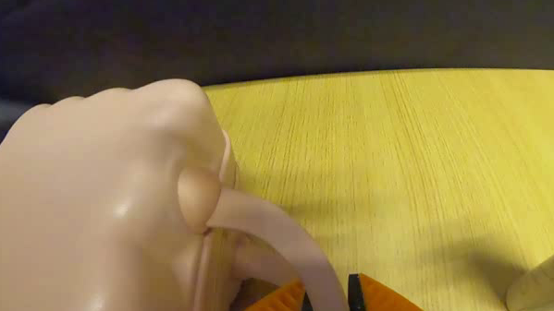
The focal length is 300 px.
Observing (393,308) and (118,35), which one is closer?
(393,308)

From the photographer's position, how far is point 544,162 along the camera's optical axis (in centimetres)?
22.2

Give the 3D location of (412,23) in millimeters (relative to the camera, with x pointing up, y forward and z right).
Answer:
(168, 271, 145)

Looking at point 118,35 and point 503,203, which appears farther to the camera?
point 118,35

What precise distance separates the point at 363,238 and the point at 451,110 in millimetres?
202

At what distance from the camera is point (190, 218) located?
0.138 metres

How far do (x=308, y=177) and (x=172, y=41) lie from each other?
0.780ft

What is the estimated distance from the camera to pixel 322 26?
11.36 inches

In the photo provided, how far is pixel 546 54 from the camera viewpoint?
266 mm

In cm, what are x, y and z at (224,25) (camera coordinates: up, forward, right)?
(16.0, 29.4, -6.4)

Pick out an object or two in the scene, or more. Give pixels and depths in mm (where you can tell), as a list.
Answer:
- yellow wooden tabletop (409, 157): 276 mm
- little suitcase (94, 238)

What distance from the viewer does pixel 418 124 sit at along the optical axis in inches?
11.75

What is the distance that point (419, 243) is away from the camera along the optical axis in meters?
0.217

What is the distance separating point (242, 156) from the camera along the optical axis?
0.324 metres

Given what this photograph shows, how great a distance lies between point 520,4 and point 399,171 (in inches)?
11.07

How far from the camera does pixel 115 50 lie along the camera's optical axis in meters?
0.321

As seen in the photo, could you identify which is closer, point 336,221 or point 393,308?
point 393,308

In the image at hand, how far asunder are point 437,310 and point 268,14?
351mm
